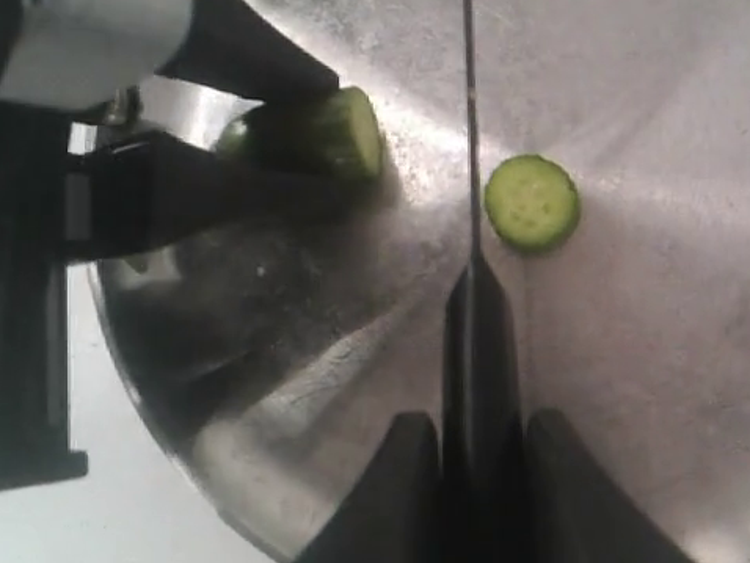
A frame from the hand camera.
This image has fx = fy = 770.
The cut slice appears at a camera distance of 22.7 centimetres.
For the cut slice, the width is 2.7 centimetres.
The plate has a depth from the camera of 22.9 centimetres.
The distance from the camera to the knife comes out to 12.3 centimetres.
